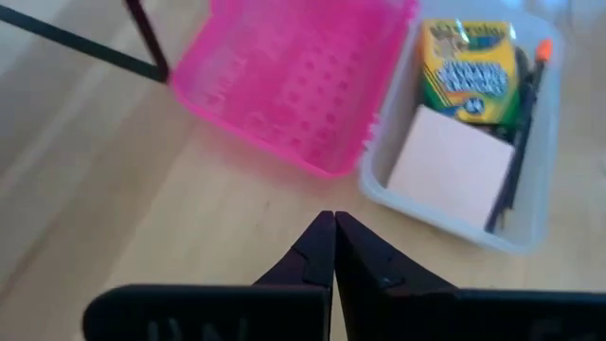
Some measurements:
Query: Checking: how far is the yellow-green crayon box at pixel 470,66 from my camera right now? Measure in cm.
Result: 24.4 cm
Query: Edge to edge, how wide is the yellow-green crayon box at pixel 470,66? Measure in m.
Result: 0.073 m
